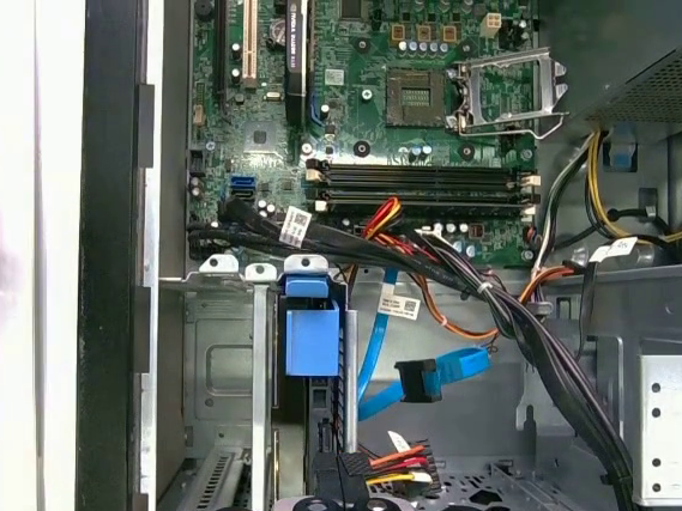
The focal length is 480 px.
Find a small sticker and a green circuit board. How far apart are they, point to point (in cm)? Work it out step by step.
Small sticker: pixel (397, 305), depth ≈ 29.0 cm
Green circuit board: pixel (245, 137), depth ≈ 32.9 cm
Gap in the image plane ≈ 15.2 cm
Depth gap = 32.9 − 29.0 = 3.9 cm
Total distance = √(gap in the image plane² + depth gap²) = √(15.2² + 3.9²) = 15.7 cm
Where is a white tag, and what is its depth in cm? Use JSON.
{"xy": [299, 220], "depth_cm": 25.3}
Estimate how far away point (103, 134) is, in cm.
17.0
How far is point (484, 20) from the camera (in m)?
0.33
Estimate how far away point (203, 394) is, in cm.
33.7
